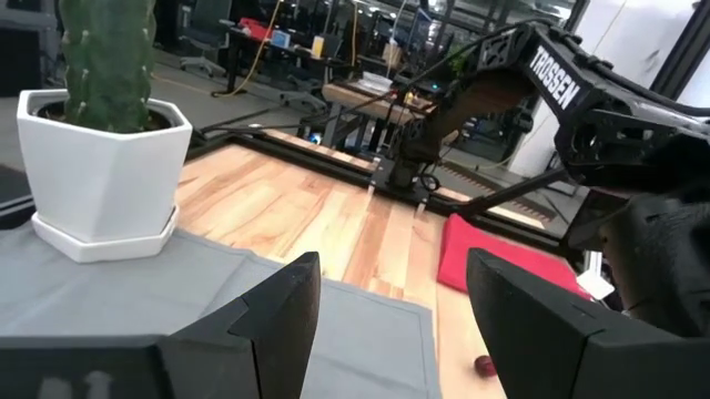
- how about the spot at pixel [395, 287], is it farther than 0.2 m from the camera
- Yes
- Who's closer to the camera, the spot at pixel [506, 336] or the spot at pixel [266, 111]?
- The spot at pixel [506, 336]
- The spot at pixel [264, 21] and the spot at pixel [489, 287]: which is further from the camera?
- The spot at pixel [264, 21]
- Which of the spot at pixel [523, 311] and the spot at pixel [343, 94] is at the greater distance from the camera?
- The spot at pixel [343, 94]
